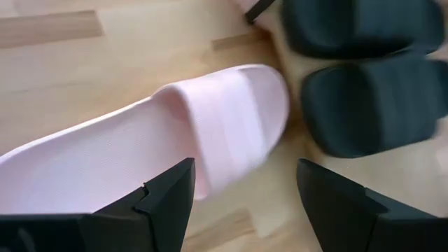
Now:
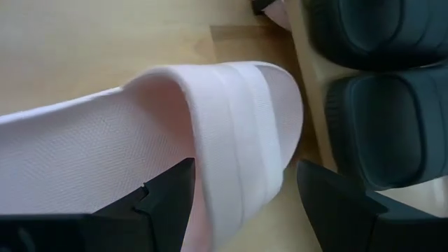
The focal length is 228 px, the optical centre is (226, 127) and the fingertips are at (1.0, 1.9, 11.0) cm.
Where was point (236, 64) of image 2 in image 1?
[226, 71]
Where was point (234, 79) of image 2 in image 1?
[220, 86]
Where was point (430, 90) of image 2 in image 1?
[386, 78]
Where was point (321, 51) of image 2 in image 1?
[298, 50]
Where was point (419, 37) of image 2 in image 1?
[375, 31]
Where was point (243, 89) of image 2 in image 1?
[227, 93]
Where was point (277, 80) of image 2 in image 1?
[261, 78]
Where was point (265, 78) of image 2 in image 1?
[248, 79]
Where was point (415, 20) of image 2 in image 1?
[368, 19]
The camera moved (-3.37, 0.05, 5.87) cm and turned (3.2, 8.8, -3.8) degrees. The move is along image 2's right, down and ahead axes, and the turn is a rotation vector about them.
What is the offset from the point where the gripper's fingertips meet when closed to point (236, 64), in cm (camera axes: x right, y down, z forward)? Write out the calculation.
Match in image 1: (226, 71)
Lens distortion: small
Corrected for the turn = (226, 71) rotated by (-3.2, -8.8, 3.8) degrees = (194, 83)
Disparity in x = 194 − 236 = -42 px
Pixels from centre = 194 − 226 = -32 px
Depth = (focal length × move right − pixels from centre × move ahead) ÷ disparity = (228 × (-3.37) − (-32) × 5.87) ÷ (-42) = (-768.36 − (-187.84)) ÷ (-42) = -580.52 ÷ (-42) = 13.8 cm
Right of the camera = (x − centre x) × depth ÷ focal length = (236 − 226) × 13.8 ÷ 228 = 0.6 cm
Down from the camera = (y − centre y) × depth ÷ focal length = (64 − 127) × 13.8 ÷ 228 = -3.8 cm
Offset = (right, down, depth) − fingertips = (0.6, -3.8, 13.8) − (1.0, 1.9, 11.0) = (-0.4, -5.7, 2.8) cm
Would closing now pinch that exact spot? no
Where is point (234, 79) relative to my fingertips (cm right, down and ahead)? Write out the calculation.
Match in image 1: (220, 86)
Lens distortion: small
Corrected for the turn = (220, 86) rotated by (-3.2, -8.8, 3.8) degrees = (187, 97)
Disparity in x = 187 − 234 = -47 px
Pixels from centre = 187 − 226 = -39 px
Depth = (focal length × move right − pixels from centre × move ahead) ÷ disparity = (228 × (-3.37) − (-39) × 5.87) ÷ (-47) = (-768.36 − (-228.93)) ÷ (-47) = -539.43 ÷ (-47) = 11.5 cm
Right of the camera = (x − centre x) × depth ÷ focal length = (234 − 226) × 11.5 ÷ 228 = 0.4 cm
Down from the camera = (y − centre y) × depth ÷ focal length = (79 − 127) × 11.5 ÷ 228 = -2.4 cm
Offset = (right, down, depth) − fingertips = (0.4, -2.4, 11.5) − (1.0, 1.9, 11.0) = (-0.6, -4.3, 0.5) cm
Would closing now pinch that exact spot? no
